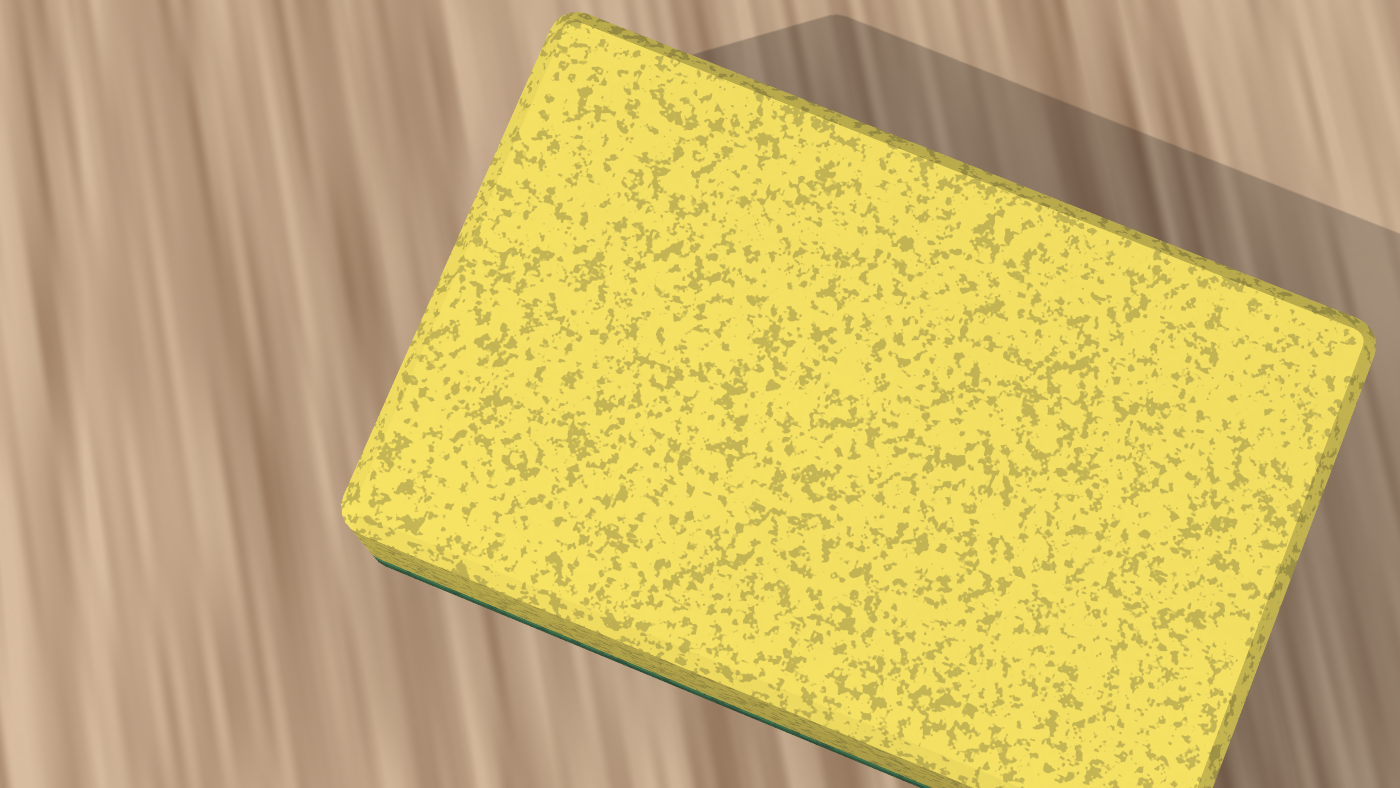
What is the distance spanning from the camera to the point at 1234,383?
34.0cm

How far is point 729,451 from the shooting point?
33.8cm

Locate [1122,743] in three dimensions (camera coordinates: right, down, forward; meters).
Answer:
(0.050, 0.042, 0.331)

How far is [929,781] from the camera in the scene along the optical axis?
34.7 cm

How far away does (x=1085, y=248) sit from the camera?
13.50 inches

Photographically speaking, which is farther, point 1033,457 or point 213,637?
point 213,637

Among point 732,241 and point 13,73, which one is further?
point 13,73

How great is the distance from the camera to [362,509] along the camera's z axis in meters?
0.337

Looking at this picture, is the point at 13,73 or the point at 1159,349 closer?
the point at 1159,349

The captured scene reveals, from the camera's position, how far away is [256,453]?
0.371 meters

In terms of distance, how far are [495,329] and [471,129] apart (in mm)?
48

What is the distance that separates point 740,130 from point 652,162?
0.46 inches

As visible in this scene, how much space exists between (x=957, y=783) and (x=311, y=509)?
0.095 meters

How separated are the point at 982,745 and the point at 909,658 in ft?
0.044

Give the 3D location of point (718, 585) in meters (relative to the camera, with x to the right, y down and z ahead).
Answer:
(0.002, 0.023, 0.335)

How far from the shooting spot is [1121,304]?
0.342 m

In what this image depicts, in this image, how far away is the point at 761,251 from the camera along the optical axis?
34.3 centimetres

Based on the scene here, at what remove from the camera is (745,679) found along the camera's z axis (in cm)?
33.3

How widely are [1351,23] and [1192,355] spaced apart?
0.069 metres

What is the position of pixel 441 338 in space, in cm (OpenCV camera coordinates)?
(-3.2, -0.7, 34.1)

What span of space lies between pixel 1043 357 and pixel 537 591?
0.068 metres
